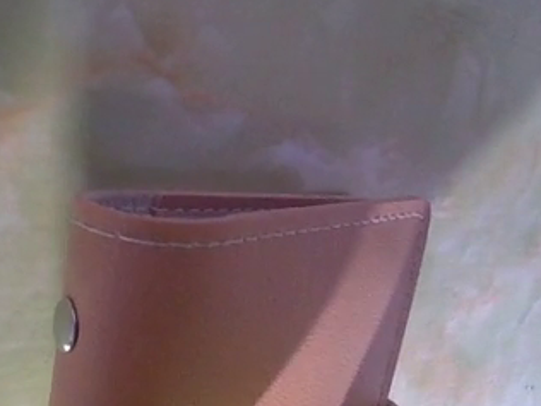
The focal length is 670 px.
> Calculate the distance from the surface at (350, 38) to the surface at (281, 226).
Roughly 4.8 centimeters.
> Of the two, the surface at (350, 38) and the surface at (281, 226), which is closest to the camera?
It looks like the surface at (281, 226) is nearer.
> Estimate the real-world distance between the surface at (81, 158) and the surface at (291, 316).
It comes to 3.8 centimeters.
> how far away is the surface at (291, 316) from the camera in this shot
9.9 centimeters or so.
